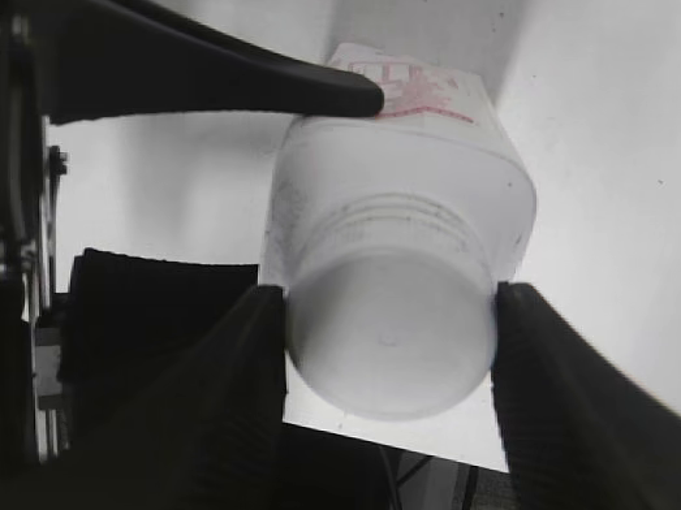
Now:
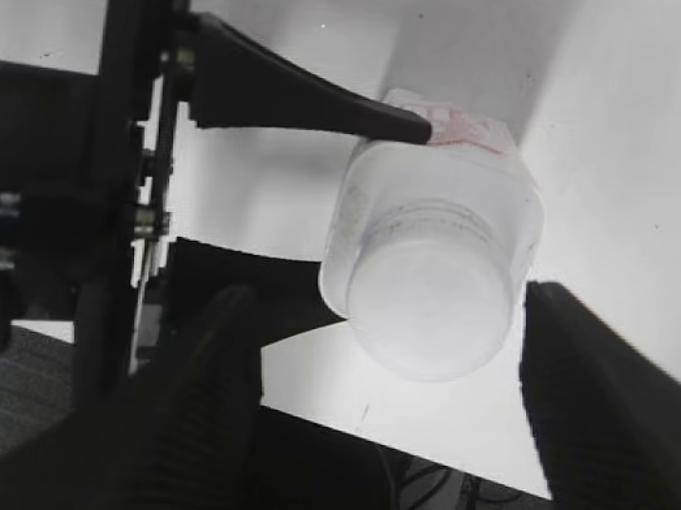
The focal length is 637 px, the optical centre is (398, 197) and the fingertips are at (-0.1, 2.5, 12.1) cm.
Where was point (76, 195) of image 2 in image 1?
out of view
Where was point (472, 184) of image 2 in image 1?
[436, 169]
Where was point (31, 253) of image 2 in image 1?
out of view
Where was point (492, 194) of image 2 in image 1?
[464, 180]
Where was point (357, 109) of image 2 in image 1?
[282, 80]
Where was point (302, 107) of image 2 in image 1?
[207, 82]
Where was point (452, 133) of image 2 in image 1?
[411, 98]
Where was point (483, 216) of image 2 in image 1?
[455, 209]
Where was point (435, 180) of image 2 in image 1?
[388, 167]
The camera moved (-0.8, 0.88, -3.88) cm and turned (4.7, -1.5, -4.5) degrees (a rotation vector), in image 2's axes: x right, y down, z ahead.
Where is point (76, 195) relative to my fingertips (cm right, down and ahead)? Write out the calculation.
Match in image 1: out of view, so can't triangulate
Depth: about 13.9 cm
Right of the camera = (x - centre x) * depth / focal length = (76 - 398) * 13.9 / 637 = -7.0 cm
Down from the camera = (y - centre y) * depth / focal length = (195 - 197) * 13.9 / 637 = 0.0 cm
From the fingertips = (right, down, depth) - fingertips = (-7.0, 0.0, 13.9) - (-0.1, 2.5, 12.1) = (-6.9, -2.5, 1.8) cm
If I closed now, would that point be between the fingertips? no
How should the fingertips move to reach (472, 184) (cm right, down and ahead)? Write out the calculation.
Match in image 1: (436, 169)
Lens distortion: small
Without the rotation = (436, 169) rotated by (-4.7, 1.5, 4.5) degrees = (453, 225)
Parallax in y = 225 - 184 = 41 px
Pixels from centre = 225 - 197 = 28 px
Depth = (focal length * move down - pixels from centre * move ahead) / parallax = (637 * 0.88 - 28 * (-3.88)) / 41 = (560.56 - (-108.64)) / 41 = 669.2 / 41 = 16.3 cm
Right of the camera = (x - centre x) * depth / focal length = (472 - 398) * 16.3 / 637 = 1.9 cm
Down from the camera = (y - centre y) * depth / focal length = (184 - 197) * 16.3 / 637 = -0.3 cm
From the fingertips = (right, down, depth) - fingertips = (1.9, -0.3, 16.3) - (-0.1, 2.5, 12.1) = (2.0, -2.8, 4.2) cm
If I closed now, would that point be between the fingertips? no
